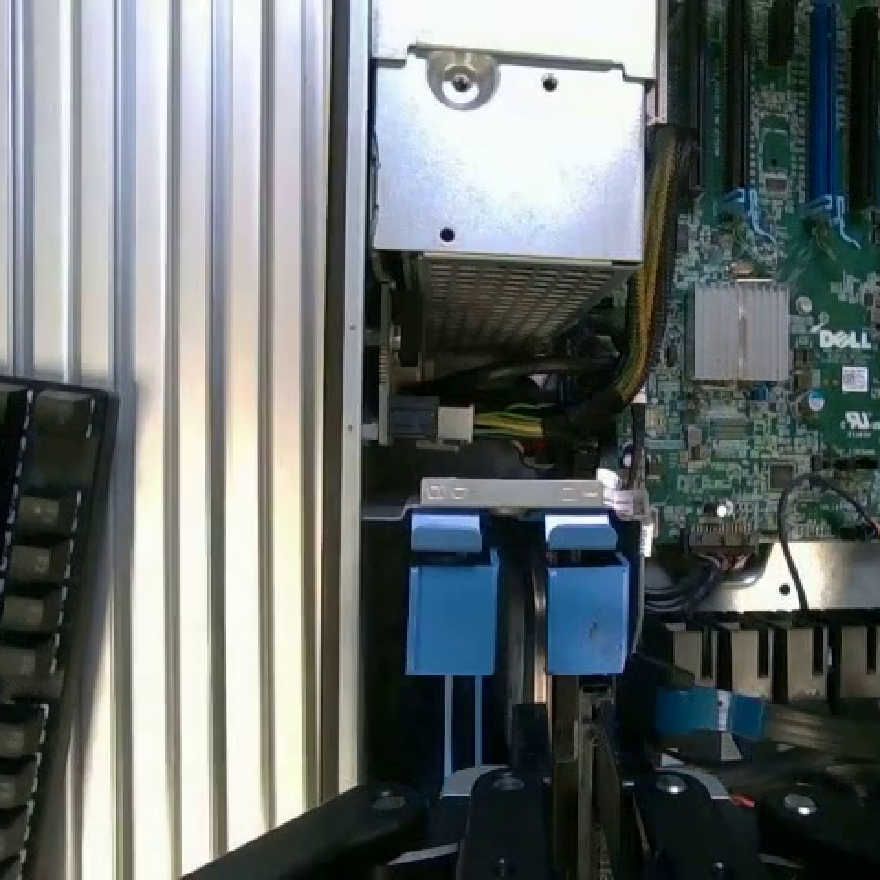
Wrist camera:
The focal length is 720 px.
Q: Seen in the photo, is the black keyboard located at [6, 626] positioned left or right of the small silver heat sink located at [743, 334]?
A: left
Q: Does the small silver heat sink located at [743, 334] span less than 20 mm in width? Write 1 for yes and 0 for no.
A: 0
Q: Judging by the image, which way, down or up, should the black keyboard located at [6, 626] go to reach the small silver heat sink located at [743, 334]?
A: up
